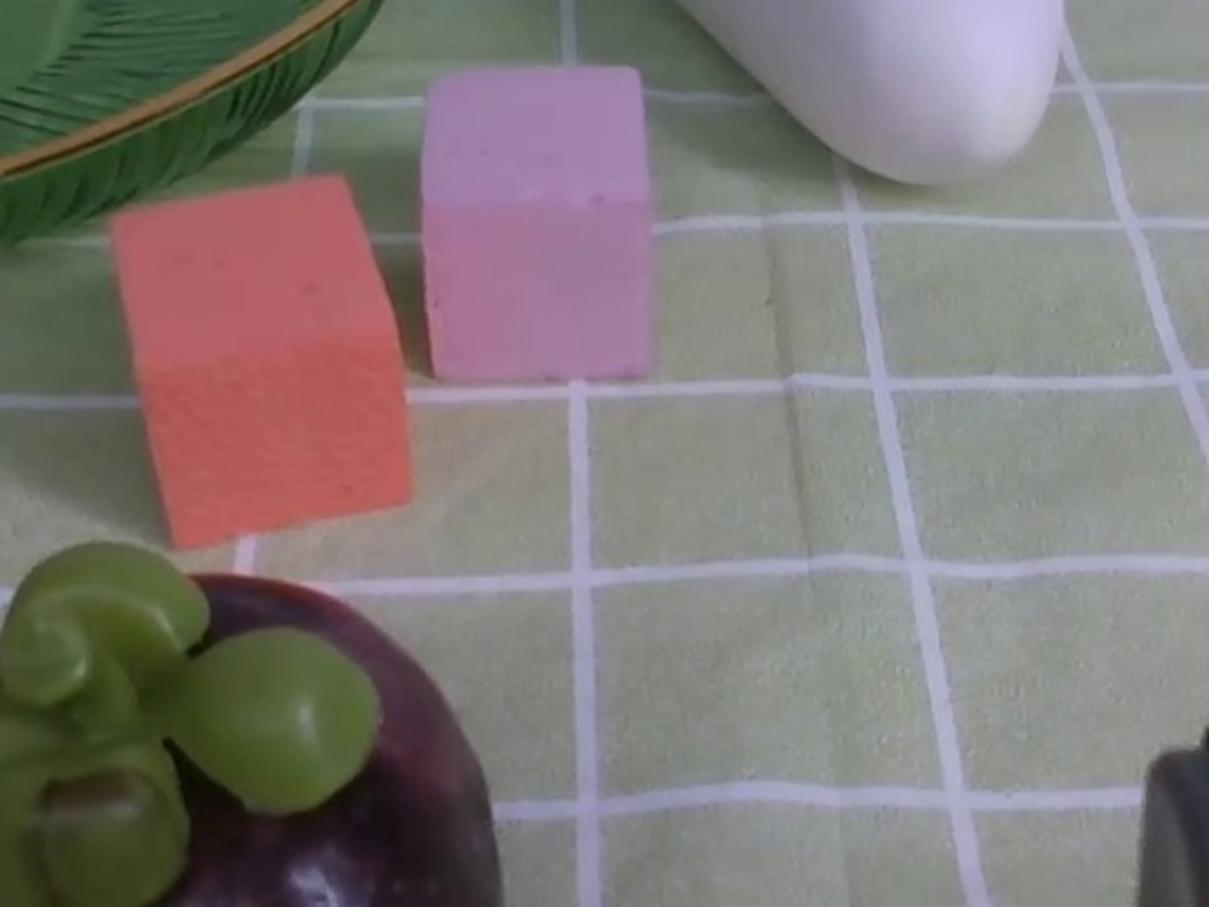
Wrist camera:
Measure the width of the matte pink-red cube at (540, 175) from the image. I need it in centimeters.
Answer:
3.3 centimeters.
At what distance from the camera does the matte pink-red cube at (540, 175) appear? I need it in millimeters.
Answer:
295 millimeters.
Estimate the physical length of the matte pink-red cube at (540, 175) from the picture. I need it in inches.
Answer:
1.9 inches.
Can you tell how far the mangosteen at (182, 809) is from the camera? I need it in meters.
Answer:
0.192 meters.
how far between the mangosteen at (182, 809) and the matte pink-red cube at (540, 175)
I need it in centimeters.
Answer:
12.9 centimeters.
